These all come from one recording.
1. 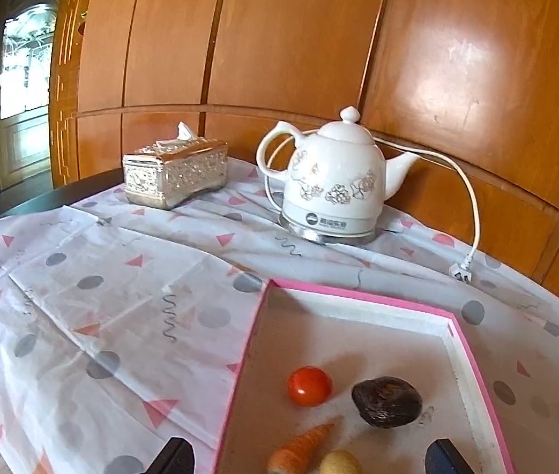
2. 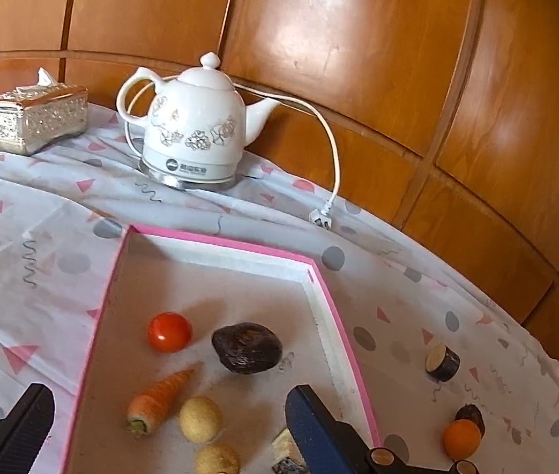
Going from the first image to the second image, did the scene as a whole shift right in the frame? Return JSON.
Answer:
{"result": "no"}
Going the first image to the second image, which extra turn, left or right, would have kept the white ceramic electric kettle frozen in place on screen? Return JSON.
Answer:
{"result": "left"}
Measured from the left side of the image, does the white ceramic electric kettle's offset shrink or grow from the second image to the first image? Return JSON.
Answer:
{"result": "grow"}
